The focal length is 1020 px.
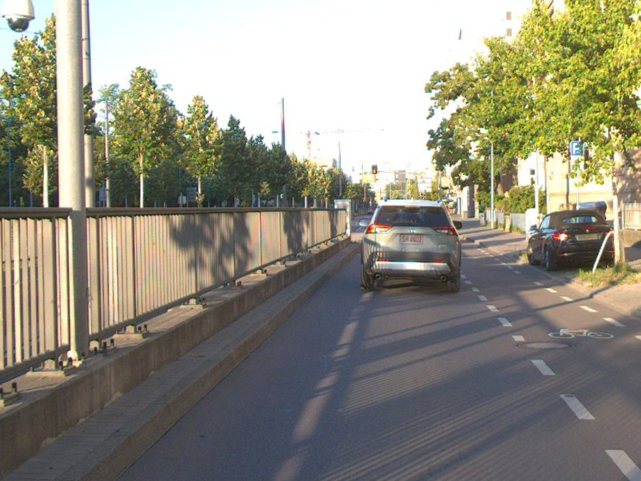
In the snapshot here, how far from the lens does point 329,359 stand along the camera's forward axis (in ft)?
34.4

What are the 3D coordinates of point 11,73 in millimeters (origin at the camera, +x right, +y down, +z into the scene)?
(-8026, -4193, 27619)

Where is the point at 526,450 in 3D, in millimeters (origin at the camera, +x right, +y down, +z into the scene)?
(1323, 1289, 6509)

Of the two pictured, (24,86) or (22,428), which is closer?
(22,428)

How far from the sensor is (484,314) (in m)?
14.6

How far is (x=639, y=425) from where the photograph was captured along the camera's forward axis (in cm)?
710

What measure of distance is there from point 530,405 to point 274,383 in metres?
2.21

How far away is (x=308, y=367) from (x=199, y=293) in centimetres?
172

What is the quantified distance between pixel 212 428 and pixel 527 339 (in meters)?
5.70

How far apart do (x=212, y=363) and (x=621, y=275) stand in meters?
13.1

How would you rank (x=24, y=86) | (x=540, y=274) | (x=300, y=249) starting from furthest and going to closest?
(x=24, y=86) > (x=540, y=274) > (x=300, y=249)

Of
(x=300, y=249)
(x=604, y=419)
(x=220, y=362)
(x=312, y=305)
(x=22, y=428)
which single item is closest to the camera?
(x=22, y=428)

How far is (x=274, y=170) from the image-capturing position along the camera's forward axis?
223ft

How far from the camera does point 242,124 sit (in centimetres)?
5764

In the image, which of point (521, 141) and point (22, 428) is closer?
point (22, 428)

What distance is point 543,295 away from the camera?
18069mm

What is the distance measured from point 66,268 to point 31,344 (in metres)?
0.70

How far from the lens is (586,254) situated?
24.3 m

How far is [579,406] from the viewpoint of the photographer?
308 inches

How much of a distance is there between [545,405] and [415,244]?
9.97 metres

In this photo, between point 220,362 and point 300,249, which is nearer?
point 220,362

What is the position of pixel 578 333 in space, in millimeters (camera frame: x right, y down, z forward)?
(3138, 1085, 12281)

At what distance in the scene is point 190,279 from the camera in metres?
10.8
